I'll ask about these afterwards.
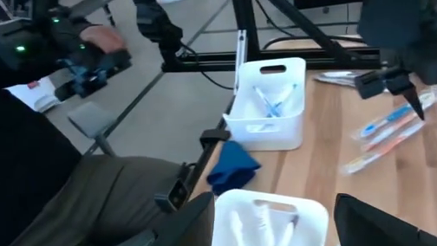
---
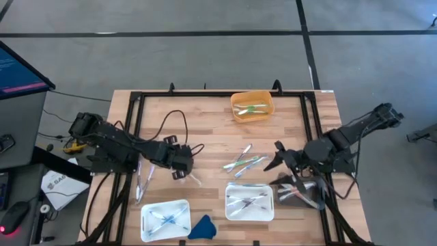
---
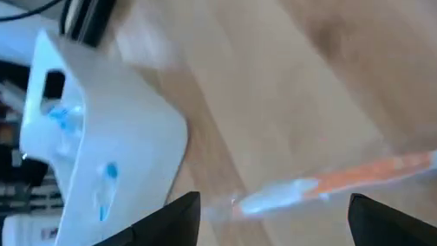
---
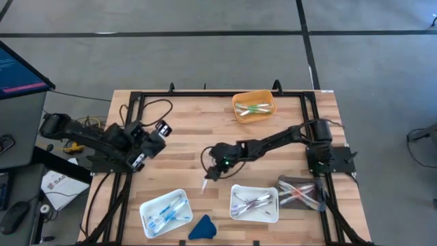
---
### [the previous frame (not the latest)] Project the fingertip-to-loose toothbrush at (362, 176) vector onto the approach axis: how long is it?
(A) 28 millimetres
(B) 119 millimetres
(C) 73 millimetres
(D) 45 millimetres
(A)

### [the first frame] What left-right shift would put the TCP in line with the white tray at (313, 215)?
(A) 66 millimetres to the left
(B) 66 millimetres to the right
(B)

